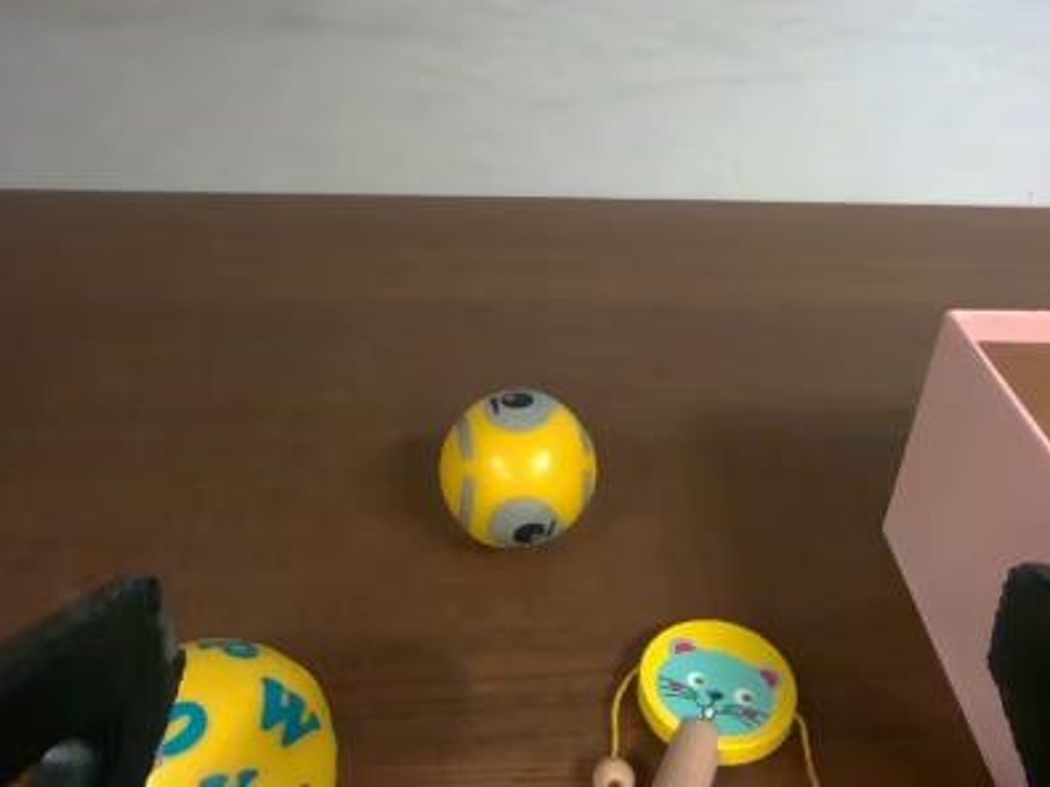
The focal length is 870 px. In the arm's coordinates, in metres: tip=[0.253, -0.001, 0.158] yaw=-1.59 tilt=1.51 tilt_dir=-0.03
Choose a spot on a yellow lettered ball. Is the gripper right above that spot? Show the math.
Yellow lettered ball: at (517, 466)
Spot straight below the gripper: below the image
Gap right in the image ≈ -0.020 m
Gap up in the image ≈ 0.172 m
Image right, in the arm's axes = (cos(yaw), sin(yaw)) = (cos(-1.59), sin(-1.59)) = (-0.019, -1.000)
Image up, in the arm's axes = (-sin(yaw), cos(yaw)) = (1.000, -0.019)
Move = gap right * image right + gap up * image up = -0.020 * (-0.019, -1.000) + 0.172 * (1.000, -0.019) = (0.172, 0.017) m
Target = tip + move = (0.253, -0.001) + (0.172, 0.017) = (0.425, 0.016) m
Distance to move = sqrt(0.172^2 + 0.017^2) = 0.173 m
Lined up (within 0.02 m)? 0.173 >= 0.02, so no
